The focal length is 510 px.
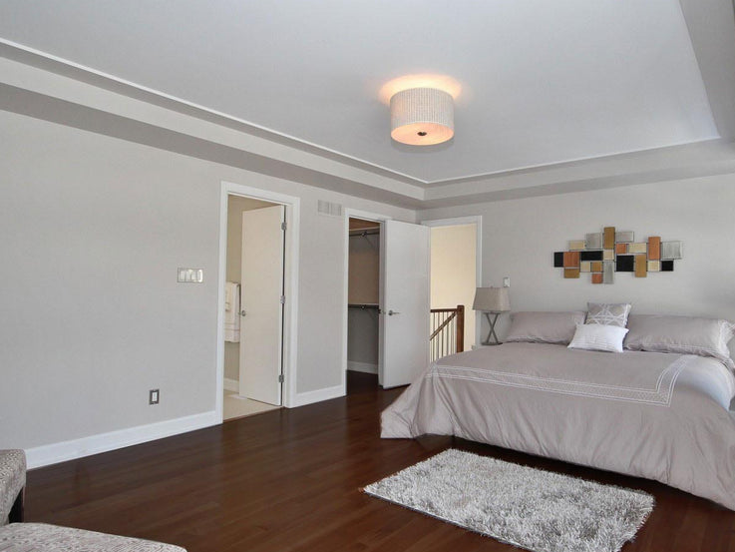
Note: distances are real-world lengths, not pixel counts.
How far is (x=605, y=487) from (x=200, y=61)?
327 centimetres

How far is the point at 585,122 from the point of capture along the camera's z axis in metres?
3.54

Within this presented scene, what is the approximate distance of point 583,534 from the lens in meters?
2.24

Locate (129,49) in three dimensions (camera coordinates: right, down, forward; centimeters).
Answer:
(-123, -118, 278)

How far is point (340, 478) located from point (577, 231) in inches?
138

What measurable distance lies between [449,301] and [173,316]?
5.45m

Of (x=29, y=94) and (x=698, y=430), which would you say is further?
(x=29, y=94)

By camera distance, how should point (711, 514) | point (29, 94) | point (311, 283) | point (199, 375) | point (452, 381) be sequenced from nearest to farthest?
point (711, 514)
point (29, 94)
point (452, 381)
point (199, 375)
point (311, 283)

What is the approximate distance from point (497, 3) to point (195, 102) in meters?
2.15

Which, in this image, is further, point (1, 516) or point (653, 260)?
point (653, 260)

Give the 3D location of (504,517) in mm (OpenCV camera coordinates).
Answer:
(680, 1192, 2451)

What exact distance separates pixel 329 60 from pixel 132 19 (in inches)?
36.8

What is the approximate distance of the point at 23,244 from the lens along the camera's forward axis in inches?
136

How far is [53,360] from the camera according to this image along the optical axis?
357 centimetres

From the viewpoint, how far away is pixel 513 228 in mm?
5613

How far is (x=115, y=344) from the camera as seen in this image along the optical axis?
12.7 ft

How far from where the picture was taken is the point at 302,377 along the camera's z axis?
5.16 metres

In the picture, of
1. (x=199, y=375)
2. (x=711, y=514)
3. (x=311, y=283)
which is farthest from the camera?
(x=311, y=283)

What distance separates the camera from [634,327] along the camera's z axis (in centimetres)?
423

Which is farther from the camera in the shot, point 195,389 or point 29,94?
point 195,389

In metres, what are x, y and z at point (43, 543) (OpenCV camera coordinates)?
(-0.90, 0.75, 1.52)

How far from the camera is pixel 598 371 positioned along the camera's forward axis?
10.4 feet

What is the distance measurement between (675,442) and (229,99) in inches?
134
